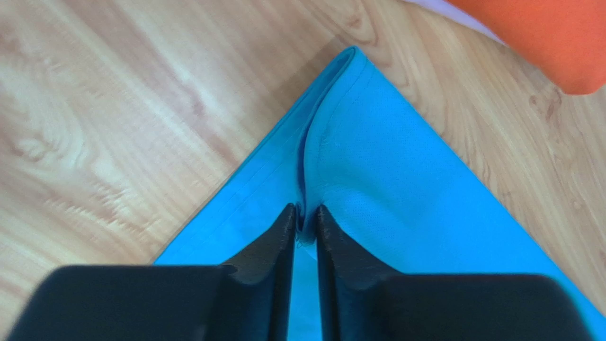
### Identify the one closer to the camera: the point at (276, 248) or the point at (535, 102).
Options: the point at (276, 248) | the point at (535, 102)
the point at (276, 248)

### Find the real distance, not the image one, between the point at (265, 18) and the point at (276, 248).
Options: 22.1 cm | 15.2 cm | 10.5 cm | 32.0 cm
15.2 cm

### What is the distance between the camera and the point at (170, 68)?
Options: 37.5 cm | 4.5 cm | 18.5 cm | 9.1 cm
18.5 cm

### Depth estimate for the point at (339, 20), please.
Options: 9.2 cm | 4.3 cm | 2.0 cm | 19.5 cm
19.5 cm

### Estimate depth: the point at (16, 25).
Options: 34.5 cm | 16.6 cm
16.6 cm

### At what distance from the camera does the point at (265, 18) appear?
Options: 18.7 cm | 5.2 cm | 9.9 cm | 35.5 cm
18.7 cm

### What's the depth of the point at (257, 131) in this frame?
Options: 11.0 cm | 20.5 cm
20.5 cm

